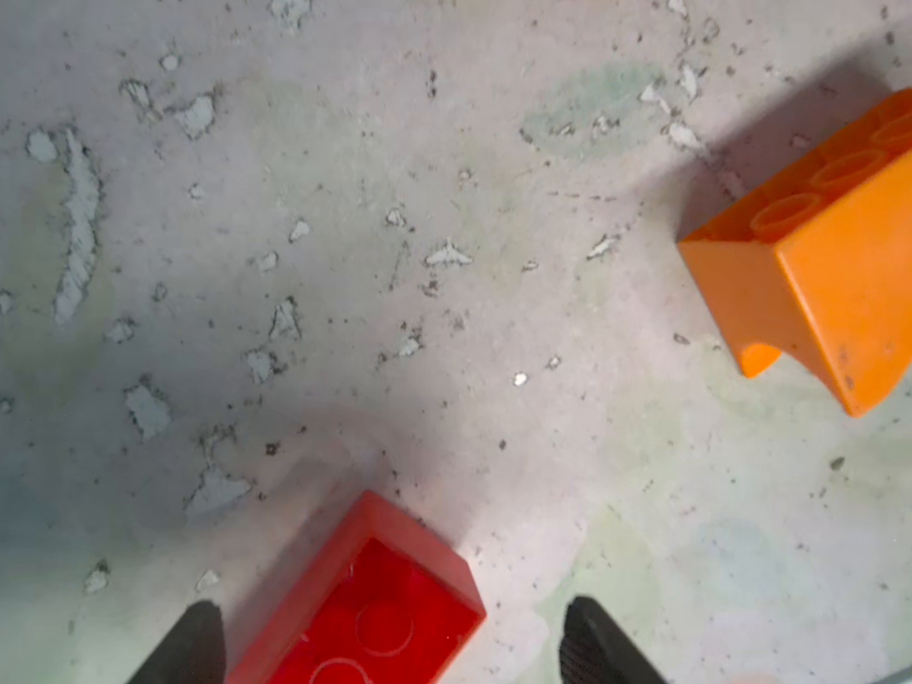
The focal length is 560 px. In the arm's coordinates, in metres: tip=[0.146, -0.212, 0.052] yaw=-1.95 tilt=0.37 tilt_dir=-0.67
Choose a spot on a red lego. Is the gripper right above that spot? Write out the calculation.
Red lego: pixel (356, 646)
Going straight down, the gripper lands at: (381, 551)
Offset right in the picture ~ -0.005 m
Offset up in the picture ~ -0.017 m
Picture right, in the arm's axes = (cos(yaw), sin(yaw)) = (cos(-1.95), sin(-1.95)) = (-0.370, -0.929)
Picture up, in the arm's axes = (-sin(yaw), cos(yaw)) = (0.929, -0.370)
Move = offset right * picture right + offset up * picture up = -0.005 * (-0.370, -0.929) + (-0.017) * (0.929, -0.370) = (-0.014, 0.011) m
Target = tip + move = (0.146, -0.212) + (-0.014, 0.011) = (0.132, -0.201) m
Distance to move = sqrt((-0.014)**2 + 0.011**2) = 0.018 m
Lined up (within 0.02 m)? 0.018 < 0.02, so yes
